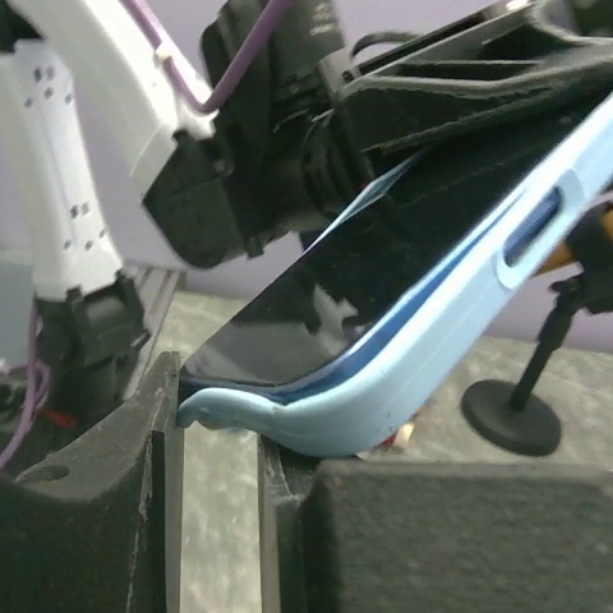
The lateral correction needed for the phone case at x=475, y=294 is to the right.
